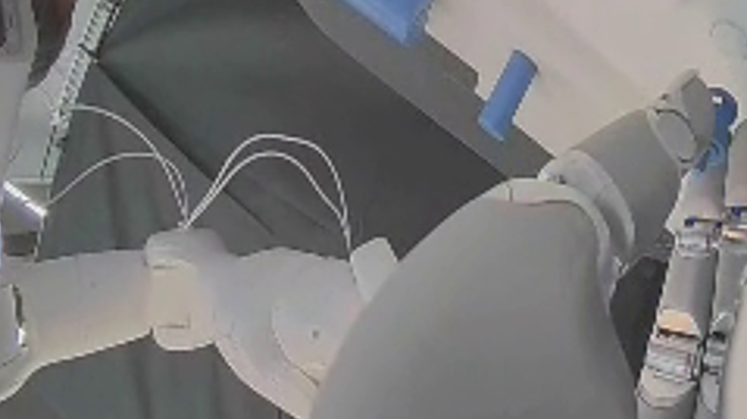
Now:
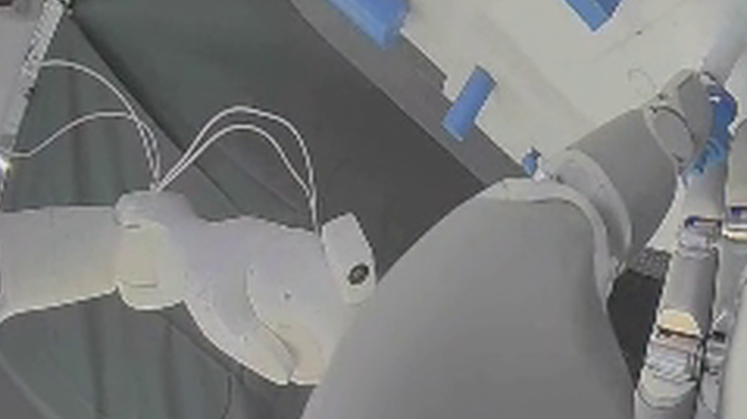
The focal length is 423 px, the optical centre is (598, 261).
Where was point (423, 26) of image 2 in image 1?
[448, 16]
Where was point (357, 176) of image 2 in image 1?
[393, 198]
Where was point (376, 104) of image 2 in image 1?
[409, 122]
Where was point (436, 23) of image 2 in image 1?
[462, 8]
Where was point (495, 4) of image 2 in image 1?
out of view
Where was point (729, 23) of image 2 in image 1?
out of view
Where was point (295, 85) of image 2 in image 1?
[326, 111]
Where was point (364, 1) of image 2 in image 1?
out of view
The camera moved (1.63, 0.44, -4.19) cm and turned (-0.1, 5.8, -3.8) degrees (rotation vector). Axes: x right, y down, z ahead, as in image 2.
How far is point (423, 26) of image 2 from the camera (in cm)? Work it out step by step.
Match in image 1: (448, 16)
Lens distortion: too large to triangulate
Depth by eye ≈ 28.2 cm
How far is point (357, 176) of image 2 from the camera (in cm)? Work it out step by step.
Match in image 1: (393, 198)
Lens distortion: too large to triangulate
Depth by eye ≈ 116.8 cm
